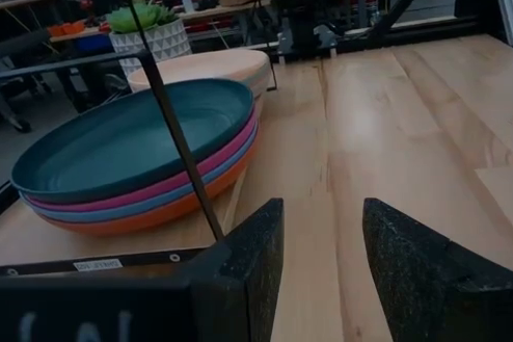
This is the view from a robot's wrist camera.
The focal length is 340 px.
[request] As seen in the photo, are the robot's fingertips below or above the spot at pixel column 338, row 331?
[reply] In the photo, the robot's fingertips are above the spot at pixel column 338, row 331.
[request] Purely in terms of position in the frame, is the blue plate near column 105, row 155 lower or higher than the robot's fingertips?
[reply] In the frame, the blue plate near column 105, row 155 appears higher than the robot's fingertips.
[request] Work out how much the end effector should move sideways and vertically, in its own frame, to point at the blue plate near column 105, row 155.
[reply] The gripper should go 20.3 centimetres to the left and 5.6 centimetres down.
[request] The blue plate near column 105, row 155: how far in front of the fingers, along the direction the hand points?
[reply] It's 21.7 centimetres.
